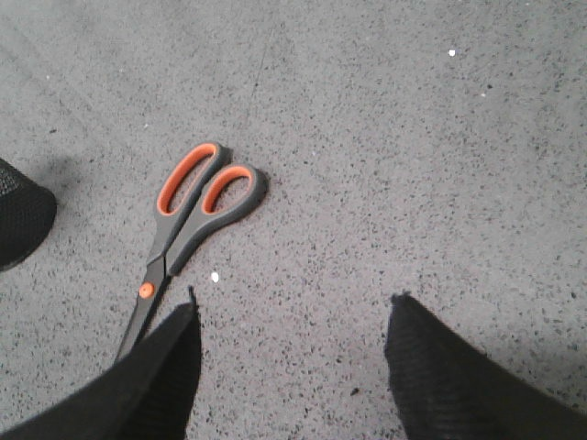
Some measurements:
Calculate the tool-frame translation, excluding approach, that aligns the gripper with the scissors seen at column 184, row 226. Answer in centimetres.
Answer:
7.5 centimetres left; 4.8 centimetres down
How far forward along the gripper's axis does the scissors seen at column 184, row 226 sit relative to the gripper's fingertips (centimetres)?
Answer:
Approx. 18.7 centimetres
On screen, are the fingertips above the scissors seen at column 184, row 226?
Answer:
No
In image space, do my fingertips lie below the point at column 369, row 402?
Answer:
No
